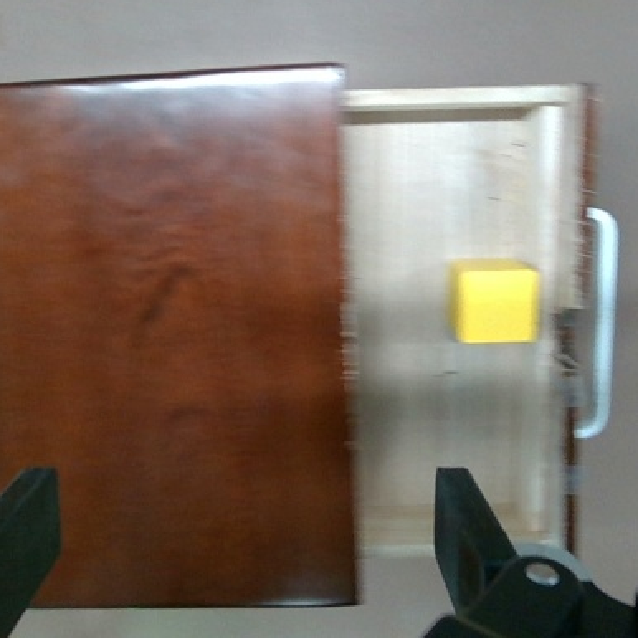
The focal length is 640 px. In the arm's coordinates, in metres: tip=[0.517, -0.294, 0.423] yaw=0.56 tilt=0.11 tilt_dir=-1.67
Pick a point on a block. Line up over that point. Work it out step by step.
Block: pixel (496, 301)
Where the gripper would land: (298, 286)
Error right in the picture ≈ 0.127 m
Error up in the picture ≈ -0.021 m
Picture right, in the arm's axes = (cos(yaw), sin(yaw)) = (cos(0.56), sin(0.56)) = (0.847, 0.531)
Picture up, in the arm's axes = (-sin(yaw), cos(yaw)) = (-0.531, 0.847)
Move = error right * picture right + error up * picture up = 0.127 * (0.847, 0.531) + (-0.021) * (-0.531, 0.847) = (0.119, 0.050) m
New position = tip + move = (0.517, -0.294) + (0.119, 0.050) = (0.636, -0.244) m
Distance to move = sqrt(0.119^2 + 0.050^2) = 0.129 m
Already lined up (within 0.02 m)? 0.129 >= 0.02, so no
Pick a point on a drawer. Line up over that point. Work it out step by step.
Drawer: pixel (452, 174)
Where the gripper would land: (298, 286)
Error right in the picture ≈ 0.105 m
Error up in the picture ≈ 0.060 m
Picture right, in the arm's axes = (cos(yaw), sin(yaw)) = (cos(0.56), sin(0.56)) = (0.847, 0.531)
Picture up, in the arm's axes = (-sin(yaw), cos(yaw)) = (-0.531, 0.847)
Move = error right * picture right + error up * picture up = 0.105 * (0.847, 0.531) + 0.060 * (-0.531, 0.847) = (0.057, 0.107) m
New position = tip + move = (0.517, -0.294) + (0.057, 0.107) = (0.574, -0.187) m
Distance to move = sqrt(0.057^2 + 0.107^2) = 0.121 m
Already lined up (within 0.02 m)? 0.121 >= 0.02, so no
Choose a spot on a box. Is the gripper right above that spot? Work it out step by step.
Box: pixel (136, 342)
Where the gripper would land: (298, 286)
Error right in the picture ≈ -0.101 m
Error up in the picture ≈ -0.035 m
Picture right, in the arm's axes = (cos(yaw), sin(yaw)) = (cos(0.56), sin(0.56)) = (0.847, 0.531)
Picture up, in the arm's axes = (-sin(yaw), cos(yaw)) = (-0.531, 0.847)
Move = error right * picture right + error up * picture up = -0.101 * (0.847, 0.531) + (-0.035) * (-0.531, 0.847) = (-0.067, -0.083) m
New position = tip + move = (0.517, -0.294) + (-0.067, -0.083) = (0.450, -0.377) m
Distance to move = sqrt((-0.067)^2 + (-0.083)^2) = 0.107 m
Lined up (within 0.02 m)? 0.107 >= 0.02, so no
